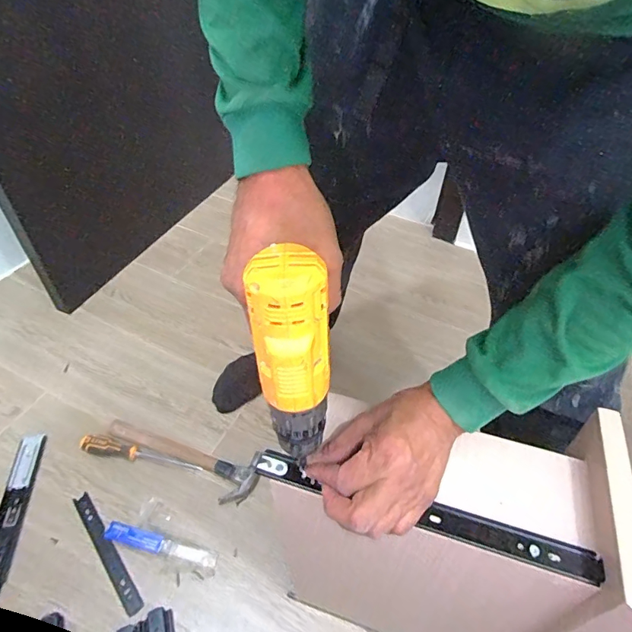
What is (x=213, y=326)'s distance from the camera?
105.9 cm

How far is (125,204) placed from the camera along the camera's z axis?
1173 mm

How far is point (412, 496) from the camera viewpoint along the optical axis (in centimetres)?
36.4

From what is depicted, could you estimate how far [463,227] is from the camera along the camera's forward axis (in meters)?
1.334

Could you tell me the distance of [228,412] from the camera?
931mm

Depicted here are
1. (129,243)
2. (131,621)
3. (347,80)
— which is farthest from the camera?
(129,243)

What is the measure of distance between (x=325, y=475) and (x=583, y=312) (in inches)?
9.70

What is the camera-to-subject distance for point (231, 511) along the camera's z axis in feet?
2.581

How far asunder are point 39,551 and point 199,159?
1054 mm

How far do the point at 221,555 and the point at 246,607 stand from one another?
85mm

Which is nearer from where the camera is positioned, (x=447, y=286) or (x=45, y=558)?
(x=45, y=558)

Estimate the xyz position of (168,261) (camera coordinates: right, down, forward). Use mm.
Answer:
(-411, -155, 1220)

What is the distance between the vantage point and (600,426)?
0.405 m

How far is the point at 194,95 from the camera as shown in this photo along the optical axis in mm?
1236

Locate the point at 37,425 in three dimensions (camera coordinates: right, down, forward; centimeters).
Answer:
(-55.0, 21.5, 88.6)

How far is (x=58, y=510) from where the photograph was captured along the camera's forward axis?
0.781 m

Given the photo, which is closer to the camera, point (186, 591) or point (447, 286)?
point (186, 591)

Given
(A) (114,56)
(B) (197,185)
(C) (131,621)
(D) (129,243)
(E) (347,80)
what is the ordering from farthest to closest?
(B) (197,185) → (D) (129,243) → (A) (114,56) → (C) (131,621) → (E) (347,80)

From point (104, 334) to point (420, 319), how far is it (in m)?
0.789

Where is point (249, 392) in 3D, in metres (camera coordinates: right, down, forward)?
(-0.143, 0.163, 0.959)

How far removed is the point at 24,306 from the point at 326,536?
912 millimetres

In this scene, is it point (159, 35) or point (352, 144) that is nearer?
point (352, 144)

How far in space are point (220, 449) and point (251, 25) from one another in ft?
2.452
